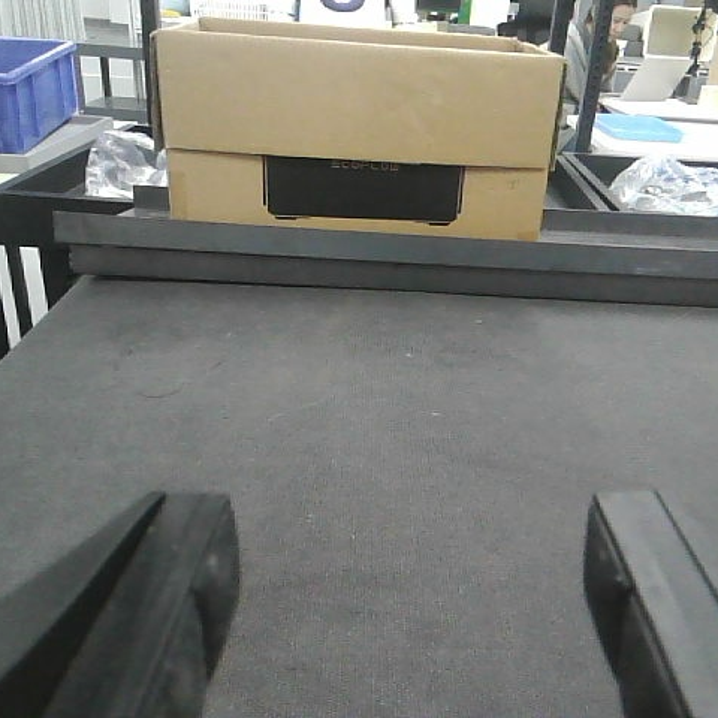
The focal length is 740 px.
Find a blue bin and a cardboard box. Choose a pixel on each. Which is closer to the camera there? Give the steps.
Blue bin: pixel (8, 86), depth ≈ 136.7 cm
Cardboard box: pixel (299, 126), depth ≈ 85.7 cm
Compare the depths: 85.7 < 136.7
Closer: cardboard box
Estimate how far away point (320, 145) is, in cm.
86.8
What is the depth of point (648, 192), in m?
1.658
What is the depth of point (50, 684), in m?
0.072
